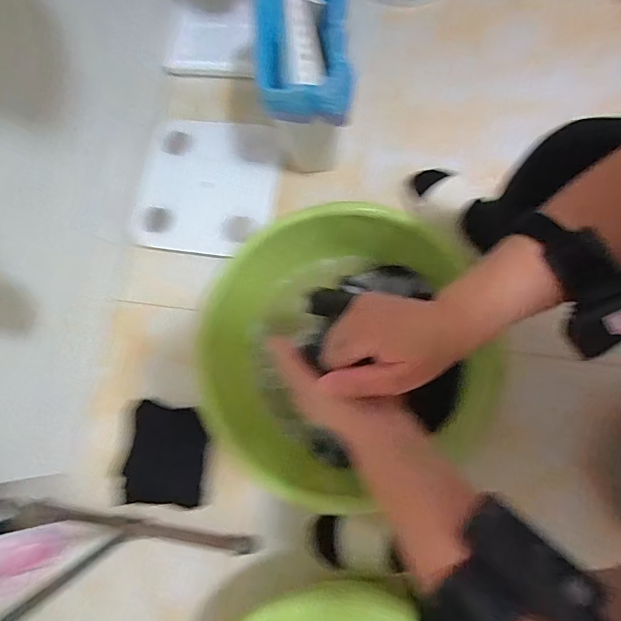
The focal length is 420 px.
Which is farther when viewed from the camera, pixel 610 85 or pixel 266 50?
pixel 610 85

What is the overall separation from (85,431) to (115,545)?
20.4 centimetres

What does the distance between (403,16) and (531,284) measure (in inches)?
35.30

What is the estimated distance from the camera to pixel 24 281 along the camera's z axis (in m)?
0.755

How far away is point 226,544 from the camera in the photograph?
0.753 m

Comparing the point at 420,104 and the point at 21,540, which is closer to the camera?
the point at 21,540

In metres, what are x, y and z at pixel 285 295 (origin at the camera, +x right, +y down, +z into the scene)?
(-0.047, -0.033, 0.821)

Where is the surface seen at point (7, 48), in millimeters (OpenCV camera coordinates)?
(-631, -549, 843)

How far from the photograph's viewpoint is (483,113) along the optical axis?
872 millimetres

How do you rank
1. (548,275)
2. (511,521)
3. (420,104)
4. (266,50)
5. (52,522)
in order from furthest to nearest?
1. (420,104)
2. (52,522)
3. (266,50)
4. (548,275)
5. (511,521)

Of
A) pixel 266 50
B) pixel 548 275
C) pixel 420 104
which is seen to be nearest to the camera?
pixel 548 275

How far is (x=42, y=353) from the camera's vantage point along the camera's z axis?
76.8 centimetres

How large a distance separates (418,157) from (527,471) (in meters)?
0.636

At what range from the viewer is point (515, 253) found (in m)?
0.311

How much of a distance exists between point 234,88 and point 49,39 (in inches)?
15.59

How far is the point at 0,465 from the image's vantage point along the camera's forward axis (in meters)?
0.693

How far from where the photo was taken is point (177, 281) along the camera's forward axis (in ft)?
2.836

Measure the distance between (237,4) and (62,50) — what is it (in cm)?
39.6

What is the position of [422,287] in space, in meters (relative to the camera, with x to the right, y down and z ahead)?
(0.200, -0.045, 0.759)

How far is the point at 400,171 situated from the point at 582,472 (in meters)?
0.637

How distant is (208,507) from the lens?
30.27 inches

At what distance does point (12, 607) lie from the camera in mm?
711

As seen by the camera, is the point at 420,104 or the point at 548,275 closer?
the point at 548,275
